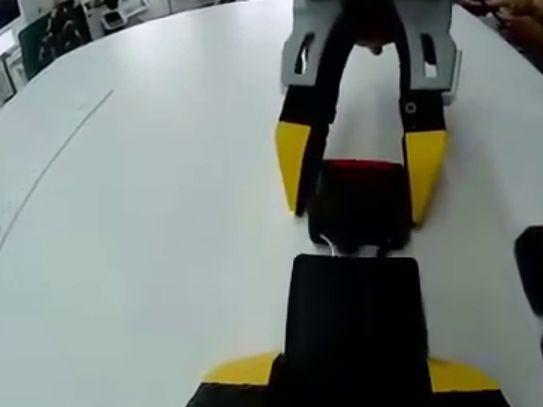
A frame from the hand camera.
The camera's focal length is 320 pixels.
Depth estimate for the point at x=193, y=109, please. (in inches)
11.4
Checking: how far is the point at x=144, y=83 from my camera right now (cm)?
37.4
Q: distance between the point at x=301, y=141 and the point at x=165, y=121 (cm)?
17.4
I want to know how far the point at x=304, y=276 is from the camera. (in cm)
11.5
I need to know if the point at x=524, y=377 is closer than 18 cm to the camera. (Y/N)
Y
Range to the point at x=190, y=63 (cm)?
38.6
